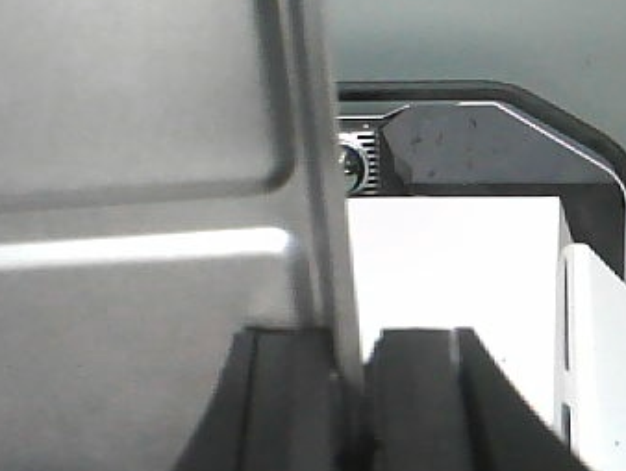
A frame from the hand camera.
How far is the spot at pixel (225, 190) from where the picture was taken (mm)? Around 121 mm.
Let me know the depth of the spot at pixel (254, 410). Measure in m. I'd estimate 0.102 m.
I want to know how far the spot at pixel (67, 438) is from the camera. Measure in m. Approximately 0.145 m.
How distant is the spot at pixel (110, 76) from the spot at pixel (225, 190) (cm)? Straight line: 2.1 cm.
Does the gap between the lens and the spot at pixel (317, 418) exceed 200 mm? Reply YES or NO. NO
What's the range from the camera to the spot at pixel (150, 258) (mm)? It's about 127 mm away.
